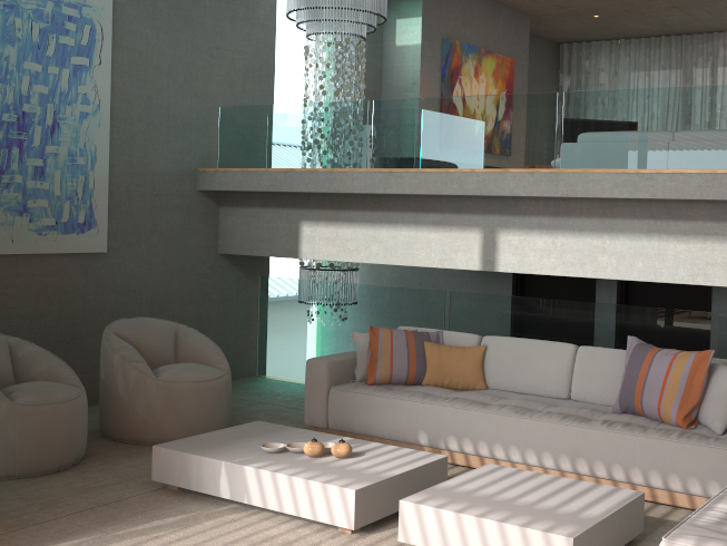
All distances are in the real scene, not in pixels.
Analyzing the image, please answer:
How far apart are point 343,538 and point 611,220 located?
10.5 feet

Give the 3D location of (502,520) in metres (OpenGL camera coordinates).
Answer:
(0.63, -1.12, -4.46)

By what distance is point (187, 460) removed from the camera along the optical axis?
5.58m

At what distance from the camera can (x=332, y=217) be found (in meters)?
8.37

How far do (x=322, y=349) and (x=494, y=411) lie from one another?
126 inches

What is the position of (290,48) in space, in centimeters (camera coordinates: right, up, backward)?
(-75, 228, -999)

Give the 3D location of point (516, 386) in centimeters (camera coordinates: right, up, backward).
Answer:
(107, -79, -685)

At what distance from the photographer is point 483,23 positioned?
39.1 ft

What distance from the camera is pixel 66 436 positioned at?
608cm

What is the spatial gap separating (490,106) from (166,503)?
373 cm

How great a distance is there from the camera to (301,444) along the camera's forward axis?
573cm

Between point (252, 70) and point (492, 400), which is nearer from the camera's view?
point (492, 400)

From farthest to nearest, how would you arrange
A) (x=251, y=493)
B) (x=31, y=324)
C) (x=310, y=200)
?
1. (x=310, y=200)
2. (x=31, y=324)
3. (x=251, y=493)

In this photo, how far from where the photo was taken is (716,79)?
13.5 meters

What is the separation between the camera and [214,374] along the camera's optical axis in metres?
7.04

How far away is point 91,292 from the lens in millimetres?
8022

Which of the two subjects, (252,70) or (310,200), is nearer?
(310,200)

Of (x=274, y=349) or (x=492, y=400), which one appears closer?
(x=492, y=400)

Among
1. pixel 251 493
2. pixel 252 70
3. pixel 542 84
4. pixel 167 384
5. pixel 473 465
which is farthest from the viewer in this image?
pixel 542 84

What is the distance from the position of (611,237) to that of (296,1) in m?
4.21

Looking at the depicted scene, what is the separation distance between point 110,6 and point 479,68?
519cm

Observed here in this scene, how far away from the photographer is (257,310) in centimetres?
964

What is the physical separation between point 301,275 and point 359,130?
2.18 metres
